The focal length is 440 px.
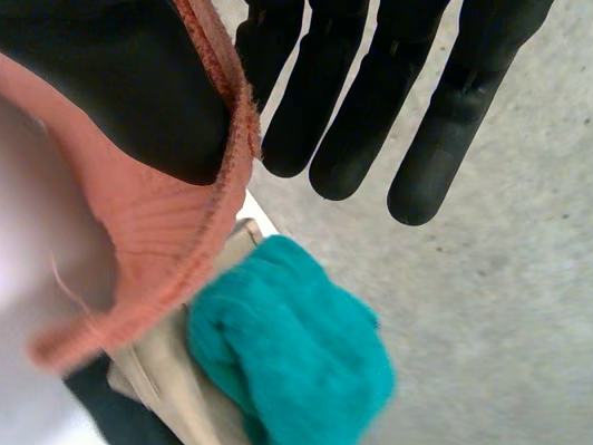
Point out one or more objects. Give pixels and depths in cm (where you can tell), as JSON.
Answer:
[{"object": "teal cloth", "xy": [295, 360]}, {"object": "beige cloth", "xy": [167, 375], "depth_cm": 28.8}, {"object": "dark cloth", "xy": [141, 442], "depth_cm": 32.6}]

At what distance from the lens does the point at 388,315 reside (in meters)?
0.758

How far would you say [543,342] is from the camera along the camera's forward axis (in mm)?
704

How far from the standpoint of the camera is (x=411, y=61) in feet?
0.413

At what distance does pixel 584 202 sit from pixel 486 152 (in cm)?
14.9

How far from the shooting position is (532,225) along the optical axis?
64.8 centimetres

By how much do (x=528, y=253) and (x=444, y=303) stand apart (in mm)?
149

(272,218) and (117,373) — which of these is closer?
(117,373)

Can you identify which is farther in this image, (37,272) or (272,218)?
(272,218)

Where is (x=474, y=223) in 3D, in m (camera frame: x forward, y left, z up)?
(0.669, -0.267, -0.001)

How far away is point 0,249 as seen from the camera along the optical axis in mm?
332

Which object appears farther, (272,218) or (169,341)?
(272,218)

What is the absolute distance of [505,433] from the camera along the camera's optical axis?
77.8 cm

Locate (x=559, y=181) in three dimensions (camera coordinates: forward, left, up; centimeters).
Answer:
(61.9, -36.5, 5.8)

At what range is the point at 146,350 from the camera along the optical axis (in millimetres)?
286

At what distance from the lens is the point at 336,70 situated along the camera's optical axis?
128mm

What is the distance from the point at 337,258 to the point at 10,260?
0.505m

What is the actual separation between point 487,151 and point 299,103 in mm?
572
